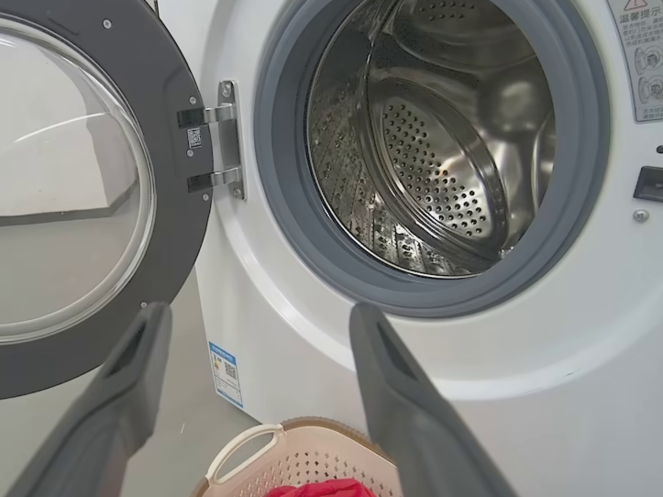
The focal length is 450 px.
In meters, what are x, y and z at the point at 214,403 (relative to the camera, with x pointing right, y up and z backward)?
(-0.207, -0.274, -0.776)

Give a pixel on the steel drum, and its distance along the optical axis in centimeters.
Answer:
(430, 143), 77.4 centimeters

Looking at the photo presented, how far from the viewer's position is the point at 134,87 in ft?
1.387

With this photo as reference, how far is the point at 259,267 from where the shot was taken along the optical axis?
1.944ft

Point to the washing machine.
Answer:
(578, 391)

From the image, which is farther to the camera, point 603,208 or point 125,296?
point 125,296

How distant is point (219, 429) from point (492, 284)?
0.516 metres

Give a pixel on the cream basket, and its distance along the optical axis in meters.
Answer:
[293,459], 0.562 meters

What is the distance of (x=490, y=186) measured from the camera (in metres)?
0.778

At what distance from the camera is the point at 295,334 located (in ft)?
1.892

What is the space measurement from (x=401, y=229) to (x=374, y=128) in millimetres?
177

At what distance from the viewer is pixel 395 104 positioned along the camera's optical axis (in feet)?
2.448

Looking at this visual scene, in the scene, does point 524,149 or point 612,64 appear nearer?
point 612,64

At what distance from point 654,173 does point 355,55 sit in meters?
0.442

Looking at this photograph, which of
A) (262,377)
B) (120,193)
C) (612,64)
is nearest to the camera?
(612,64)

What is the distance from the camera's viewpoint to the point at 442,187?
80.3 cm

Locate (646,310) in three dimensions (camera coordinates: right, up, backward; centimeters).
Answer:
(21.6, -4.3, -35.3)

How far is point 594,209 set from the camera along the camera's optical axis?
0.357 metres

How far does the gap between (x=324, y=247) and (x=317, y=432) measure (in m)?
0.229

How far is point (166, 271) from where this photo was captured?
51.1 centimetres
